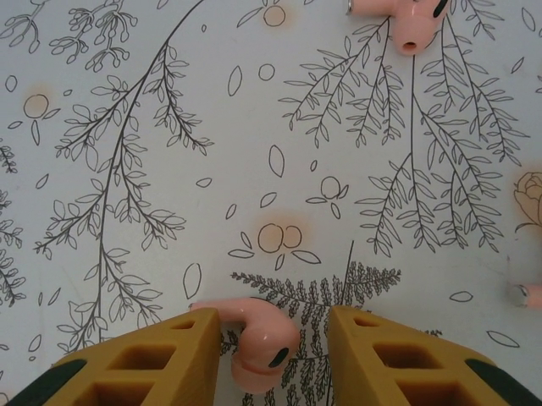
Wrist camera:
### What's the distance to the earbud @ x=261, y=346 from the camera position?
9 centimetres

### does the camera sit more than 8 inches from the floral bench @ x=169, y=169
no

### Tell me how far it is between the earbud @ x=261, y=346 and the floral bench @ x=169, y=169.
6 centimetres

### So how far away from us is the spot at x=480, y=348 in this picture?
9 centimetres

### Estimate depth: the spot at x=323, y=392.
9 centimetres

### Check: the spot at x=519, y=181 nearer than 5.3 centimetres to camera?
no

